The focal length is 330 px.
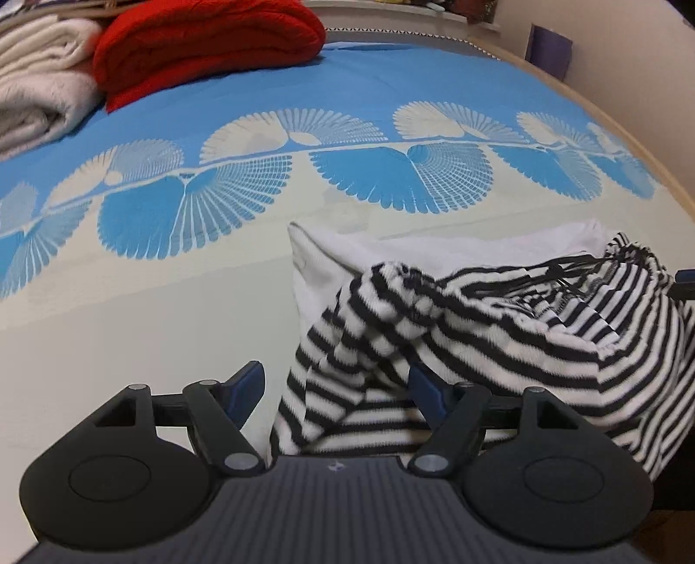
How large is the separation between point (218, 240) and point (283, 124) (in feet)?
0.862

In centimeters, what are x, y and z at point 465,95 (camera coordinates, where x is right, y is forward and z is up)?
(28.5, 59.2, 43.7)

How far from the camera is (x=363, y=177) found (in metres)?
0.380

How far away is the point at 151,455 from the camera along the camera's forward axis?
5.5 cm

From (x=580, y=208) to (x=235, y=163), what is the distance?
0.507 metres

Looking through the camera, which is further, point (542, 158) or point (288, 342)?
point (542, 158)

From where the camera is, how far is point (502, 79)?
0.729 meters

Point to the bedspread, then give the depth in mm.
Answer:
(130,303), 262 mm

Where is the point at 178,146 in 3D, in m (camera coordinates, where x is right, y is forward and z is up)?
(-0.247, 0.422, 0.222)

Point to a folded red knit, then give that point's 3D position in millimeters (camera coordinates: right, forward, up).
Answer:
[208, 47], at (-296, 539, 553)

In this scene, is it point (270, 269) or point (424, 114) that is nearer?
point (270, 269)

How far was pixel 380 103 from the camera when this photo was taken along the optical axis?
52.2cm

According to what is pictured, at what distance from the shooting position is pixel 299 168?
38.8 cm

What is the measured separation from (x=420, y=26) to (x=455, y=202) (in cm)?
121.6

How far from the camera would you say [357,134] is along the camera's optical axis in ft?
1.465

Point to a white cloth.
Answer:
[330, 256]

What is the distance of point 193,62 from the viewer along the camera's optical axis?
1.830 feet

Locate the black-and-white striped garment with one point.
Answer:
(499, 329)

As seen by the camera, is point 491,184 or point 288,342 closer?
point 288,342

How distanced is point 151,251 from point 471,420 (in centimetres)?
33.0

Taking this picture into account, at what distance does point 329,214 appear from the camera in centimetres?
33.7
